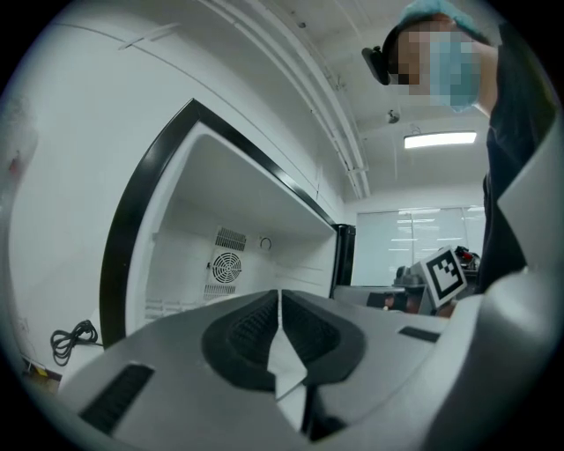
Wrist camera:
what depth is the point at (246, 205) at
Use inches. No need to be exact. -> 10 inches
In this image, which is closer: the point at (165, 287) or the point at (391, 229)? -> The point at (165, 287)
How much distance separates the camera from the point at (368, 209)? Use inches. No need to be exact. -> 99 inches
